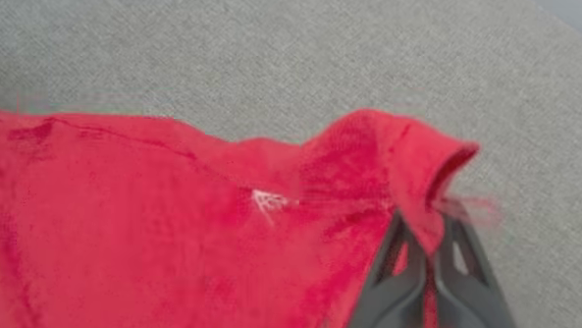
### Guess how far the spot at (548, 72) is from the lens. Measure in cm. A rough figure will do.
29 cm.

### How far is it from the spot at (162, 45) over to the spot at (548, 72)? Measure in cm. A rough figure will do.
24 cm.

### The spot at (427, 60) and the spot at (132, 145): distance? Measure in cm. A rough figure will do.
17 cm.

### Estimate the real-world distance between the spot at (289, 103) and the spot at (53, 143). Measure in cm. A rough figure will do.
12 cm.

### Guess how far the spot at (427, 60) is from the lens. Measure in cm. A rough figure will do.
29 cm.

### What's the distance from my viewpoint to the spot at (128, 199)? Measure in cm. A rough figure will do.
26 cm.

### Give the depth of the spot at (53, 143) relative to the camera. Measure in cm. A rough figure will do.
27 cm.

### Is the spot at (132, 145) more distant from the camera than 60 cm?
Nope.

